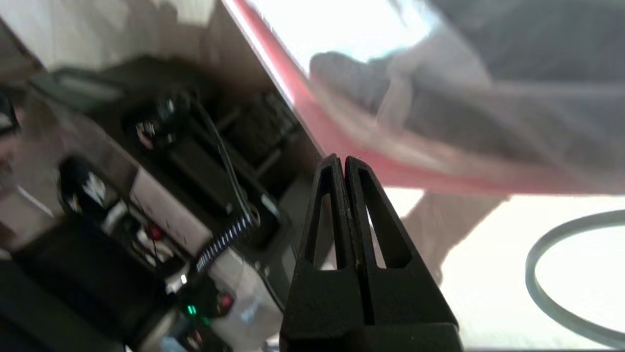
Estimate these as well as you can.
How far into the scene is the surface at (74, 10), counting from the camera, in millimeters?

637 mm

Which one is closer up, the surface at (229, 85) or the surface at (277, 130)?

the surface at (277, 130)

Between the surface at (554, 239) and the surface at (113, 207), which is further from where the shot was taken?

the surface at (113, 207)

How far is the surface at (60, 126) from the surface at (229, 85), in millimeters?

253 mm

Taking depth into account, what's the distance between the surface at (102, 291) and the surface at (74, 10), in millimeters?

573 mm

The surface at (60, 126) is how far from the camera, in millimeters?

362 mm

